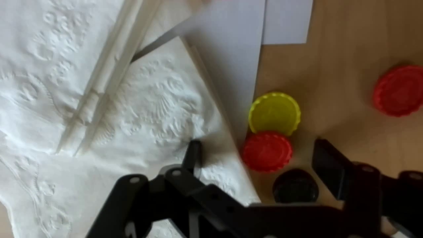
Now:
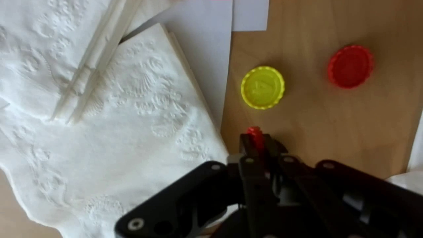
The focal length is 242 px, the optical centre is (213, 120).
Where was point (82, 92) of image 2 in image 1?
[89, 120]
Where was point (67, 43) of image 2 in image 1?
[69, 67]
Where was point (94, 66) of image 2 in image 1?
[102, 91]
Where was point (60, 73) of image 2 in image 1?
[63, 101]
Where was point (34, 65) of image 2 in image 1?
[32, 93]
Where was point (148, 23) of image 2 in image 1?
[166, 37]
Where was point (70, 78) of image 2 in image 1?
[75, 107]
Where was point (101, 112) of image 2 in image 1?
[112, 141]
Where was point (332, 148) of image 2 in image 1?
hidden
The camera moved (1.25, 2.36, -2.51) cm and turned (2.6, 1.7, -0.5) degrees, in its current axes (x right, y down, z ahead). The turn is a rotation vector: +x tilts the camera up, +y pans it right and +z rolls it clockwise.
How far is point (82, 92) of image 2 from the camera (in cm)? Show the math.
In image 1: (89, 120)
Lens distortion: small
With the camera's turn undone = (89, 120) rotated by (-2.6, -1.7, 0.5) degrees = (80, 130)
Parallax in y = 130 - 92 = 38 px
Pixels from centre = 130 - 120 = 10 px
Depth = (focal length · move down - pixels from centre · move ahead) / parallax = (242 · 2.36 - 10 · (-2.51)) / 38 = (571.12 - (-25.1)) / 38 = 596.22 / 38 = 15.7 cm
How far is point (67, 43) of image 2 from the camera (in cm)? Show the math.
In image 1: (69, 67)
Lens distortion: small
With the camera's turn undone = (69, 67) rotated by (-2.6, -1.7, 0.5) degrees = (61, 76)
Parallax in y = 76 - 43 = 33 px
Pixels from centre = 76 - 120 = -44 px
Depth = (focal length · move down - pixels from centre · move ahead) / parallax = (242 · 2.36 - (-44) · (-2.51)) / 33 = (571.12 - 110.44) / 33 = 460.68 / 33 = 14.0 cm
